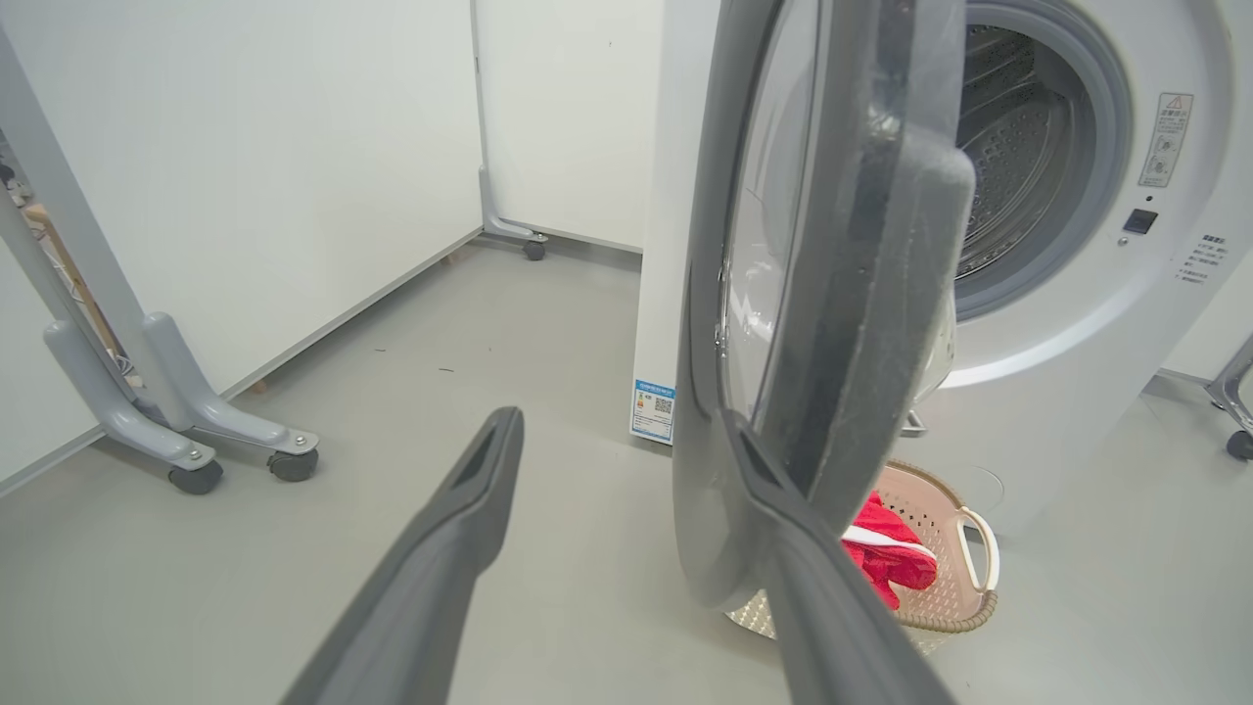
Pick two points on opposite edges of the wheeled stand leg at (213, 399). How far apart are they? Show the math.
Actual size ≈ 27.4 cm
Endpoints: (152, 349), (308, 476)
Size in pixels = √((308 - 152)² + (476 - 349)²) = 201 px
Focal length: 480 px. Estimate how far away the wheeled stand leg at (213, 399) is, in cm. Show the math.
Depth = focal length × actual size / size in pixels = 480 × 27.4 / 201 = 65.4 cm
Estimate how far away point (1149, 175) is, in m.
0.396
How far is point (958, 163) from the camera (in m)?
0.107
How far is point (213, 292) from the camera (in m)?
0.700
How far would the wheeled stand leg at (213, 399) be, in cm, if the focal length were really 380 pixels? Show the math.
Depth = focal length × actual size / size in pixels = 380 × 27.4 / 201 = 51.8 cm
